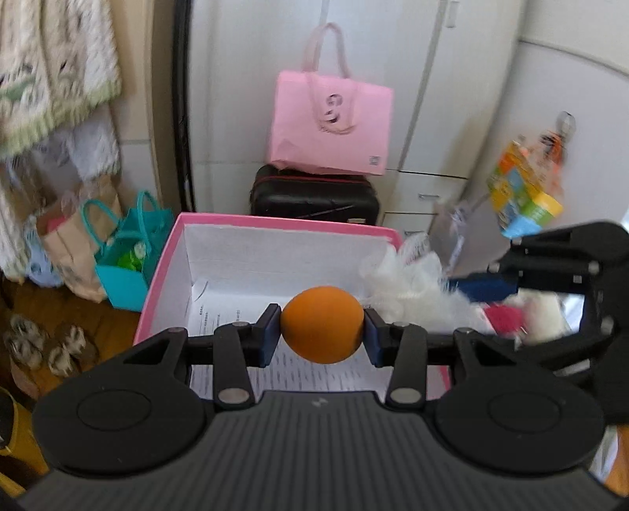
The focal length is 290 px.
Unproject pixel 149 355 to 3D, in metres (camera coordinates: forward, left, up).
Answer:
(0.078, 0.054, -0.037)

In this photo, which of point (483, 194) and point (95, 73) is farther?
point (483, 194)

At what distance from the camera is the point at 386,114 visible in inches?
28.89

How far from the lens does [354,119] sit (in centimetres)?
72.7

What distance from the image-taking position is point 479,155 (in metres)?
1.009

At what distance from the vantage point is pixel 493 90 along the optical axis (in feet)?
2.699

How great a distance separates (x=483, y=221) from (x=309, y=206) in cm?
71.0

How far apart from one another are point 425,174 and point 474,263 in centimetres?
40.8

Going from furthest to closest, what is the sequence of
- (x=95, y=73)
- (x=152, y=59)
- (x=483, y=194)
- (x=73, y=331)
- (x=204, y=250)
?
(x=483, y=194), (x=73, y=331), (x=152, y=59), (x=95, y=73), (x=204, y=250)

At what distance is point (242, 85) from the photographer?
71.1 cm

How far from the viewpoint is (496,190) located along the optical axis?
81.9cm

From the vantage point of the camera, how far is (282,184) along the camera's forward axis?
767 millimetres

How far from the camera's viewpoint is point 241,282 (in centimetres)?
30.1

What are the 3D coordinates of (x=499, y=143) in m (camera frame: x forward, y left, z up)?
(0.900, -0.681, 0.371)

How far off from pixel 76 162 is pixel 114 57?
0.373m

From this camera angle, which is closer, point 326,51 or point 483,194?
point 326,51

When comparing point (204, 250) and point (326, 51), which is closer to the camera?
point (204, 250)

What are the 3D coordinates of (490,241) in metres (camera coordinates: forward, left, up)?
(0.967, -0.650, 0.005)

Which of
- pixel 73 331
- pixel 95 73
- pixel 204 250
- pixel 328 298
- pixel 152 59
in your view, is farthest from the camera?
pixel 73 331

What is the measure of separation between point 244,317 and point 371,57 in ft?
2.547

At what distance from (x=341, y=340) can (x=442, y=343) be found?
0.157ft

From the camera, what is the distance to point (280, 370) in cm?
25.6
